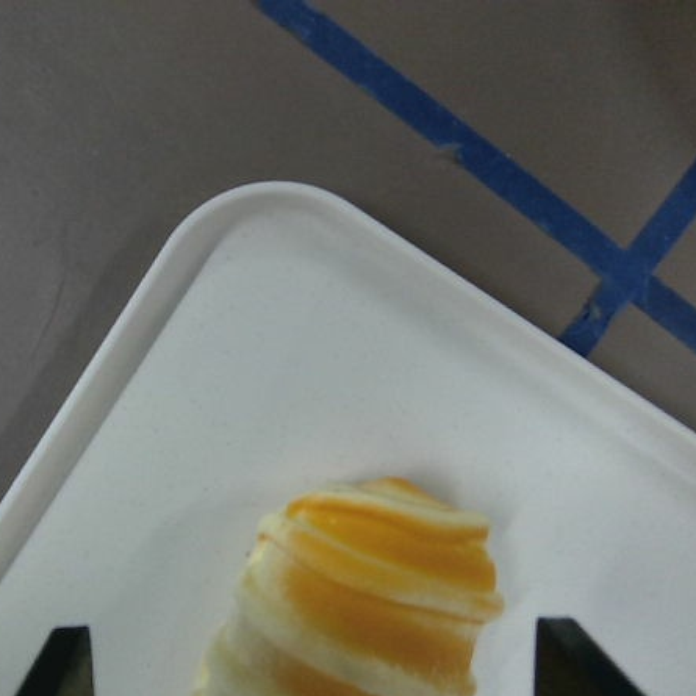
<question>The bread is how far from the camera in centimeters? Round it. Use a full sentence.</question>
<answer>Measured from the camera, the bread is 17cm away.</answer>
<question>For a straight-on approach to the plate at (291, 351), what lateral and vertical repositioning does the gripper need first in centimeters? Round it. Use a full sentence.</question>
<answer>In the plane at right angles to the fingers, the tool must move to align with the plate by 0cm left and 6cm up.</answer>
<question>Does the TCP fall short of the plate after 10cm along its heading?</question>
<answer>No.</answer>
